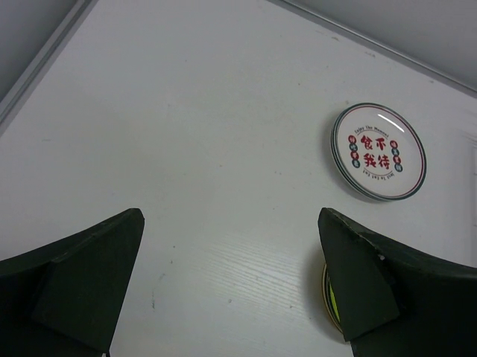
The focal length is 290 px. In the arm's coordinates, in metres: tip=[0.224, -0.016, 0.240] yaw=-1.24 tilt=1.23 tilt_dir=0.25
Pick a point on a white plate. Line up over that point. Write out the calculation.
White plate: at (380, 155)
Spot straight below the gripper: (193, 256)
Error right in the image ~ 0.298 m
Error up in the image ~ 0.167 m
Image right, in the arm's axes = (cos(yaw), sin(yaw)) = (cos(-1.24), sin(-1.24)) = (0.325, -0.946)
Image up, in the arm's axes = (-sin(yaw), cos(yaw)) = (0.946, 0.325)
Move = error right * image right + error up * image up = 0.298 * (0.325, -0.946) + 0.167 * (0.946, 0.325) = (0.255, -0.228) m
Goal = tip + move = (0.224, -0.016) + (0.255, -0.228) = (0.479, -0.244) m
Distance to move = sqrt(0.255**2 + (-0.228)**2) = 0.342 m
Lined up before the move (within 0.02 m)? 0.342 >= 0.02, so no
